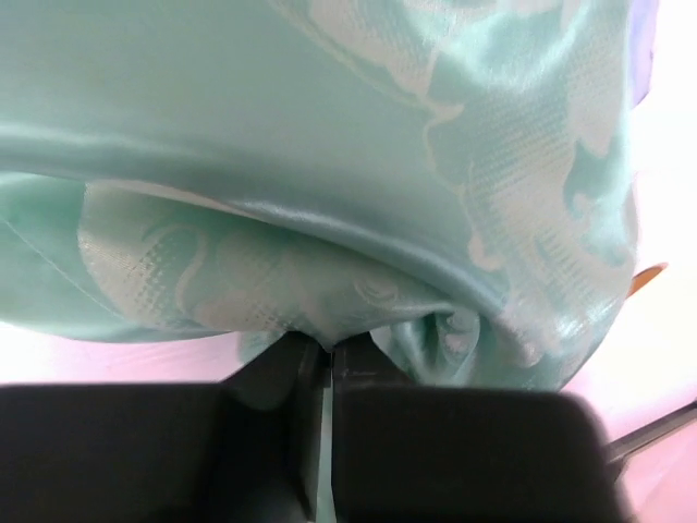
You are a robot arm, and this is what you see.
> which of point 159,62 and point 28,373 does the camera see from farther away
Point 28,373.
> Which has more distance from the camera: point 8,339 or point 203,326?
Point 8,339.
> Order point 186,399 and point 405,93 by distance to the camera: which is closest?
Point 186,399.
